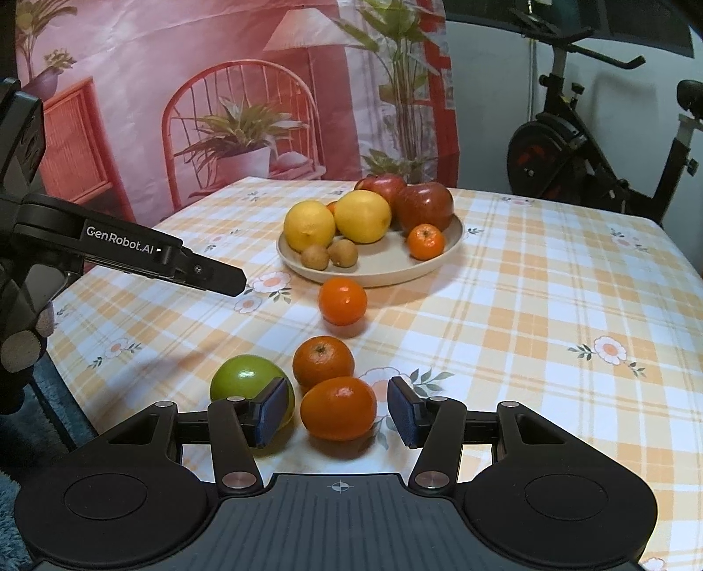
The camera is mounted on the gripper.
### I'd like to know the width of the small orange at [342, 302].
Roughly 3.7 cm

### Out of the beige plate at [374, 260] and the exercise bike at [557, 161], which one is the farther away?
The exercise bike

